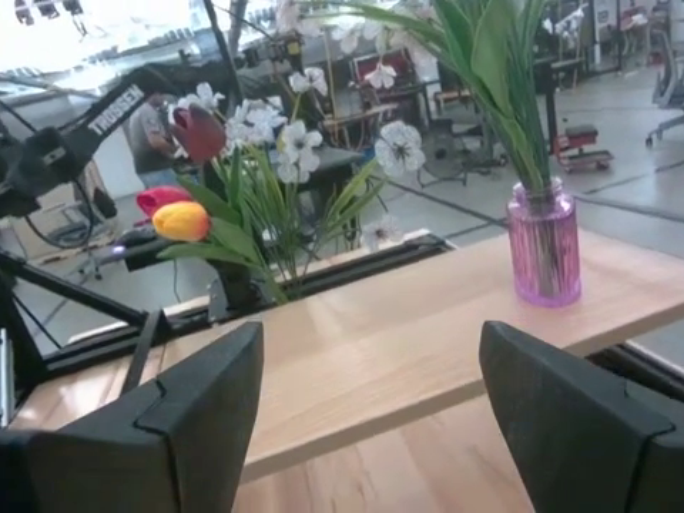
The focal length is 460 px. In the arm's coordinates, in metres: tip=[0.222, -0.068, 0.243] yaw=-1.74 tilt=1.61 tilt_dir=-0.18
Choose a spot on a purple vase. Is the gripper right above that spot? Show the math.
Purple vase: pixel (542, 211)
Where the gripper would land: below the image
Gap right in the image ≈ 0.127 m
Gap up in the image ≈ 0.207 m
Image right, in the arm's axes = (cos(yaw), sin(yaw)) = (cos(-1.74), sin(-1.74)) = (-0.168, -0.986)
Image up, in the arm's axes = (-sin(yaw), cos(yaw)) = (0.986, -0.168)
Move = gap right × image right + gap up × image up = 0.127 × (-0.168, -0.986) + 0.207 × (0.986, -0.168) = (0.183, -0.160) m
New position = tip + move = (0.222, -0.068) + (0.183, -0.160) = (0.405, -0.228) m
Distance to move = √(0.183² + (-0.160)²) = 0.243 m
Lined up (within 0.02 m)? 0.243 ≥ 0.02, so no
